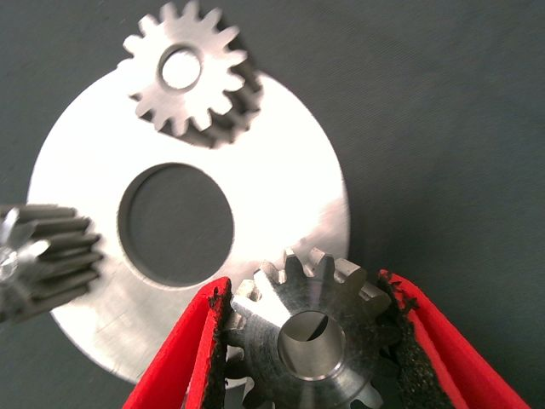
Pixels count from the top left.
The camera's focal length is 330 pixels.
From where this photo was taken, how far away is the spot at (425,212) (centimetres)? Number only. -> 13.1
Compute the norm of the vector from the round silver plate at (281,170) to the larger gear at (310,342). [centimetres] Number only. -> 6.8
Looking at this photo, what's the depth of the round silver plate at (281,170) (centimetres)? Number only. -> 13.1
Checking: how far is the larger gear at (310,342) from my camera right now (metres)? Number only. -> 0.082
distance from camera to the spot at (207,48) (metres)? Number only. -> 0.106
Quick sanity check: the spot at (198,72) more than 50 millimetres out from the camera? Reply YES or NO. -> YES.
